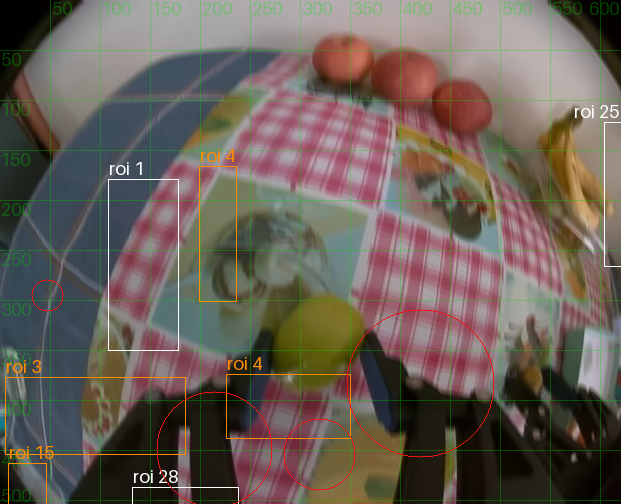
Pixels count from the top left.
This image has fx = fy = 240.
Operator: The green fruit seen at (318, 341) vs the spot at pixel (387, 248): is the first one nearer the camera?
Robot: Yes
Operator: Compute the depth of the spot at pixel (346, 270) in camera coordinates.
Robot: About 0.140 metres
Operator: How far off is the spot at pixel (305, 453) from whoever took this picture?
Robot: About 0.106 metres
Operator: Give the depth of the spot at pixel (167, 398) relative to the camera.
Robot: About 0.065 metres
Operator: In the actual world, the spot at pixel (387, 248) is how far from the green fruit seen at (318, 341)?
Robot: About 0.079 metres
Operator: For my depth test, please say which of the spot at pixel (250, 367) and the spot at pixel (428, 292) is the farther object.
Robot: The spot at pixel (428, 292)
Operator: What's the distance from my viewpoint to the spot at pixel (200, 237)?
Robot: About 0.137 metres
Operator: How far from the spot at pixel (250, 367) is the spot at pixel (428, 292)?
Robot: About 0.116 metres
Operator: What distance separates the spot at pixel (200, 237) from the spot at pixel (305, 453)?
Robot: About 0.144 metres
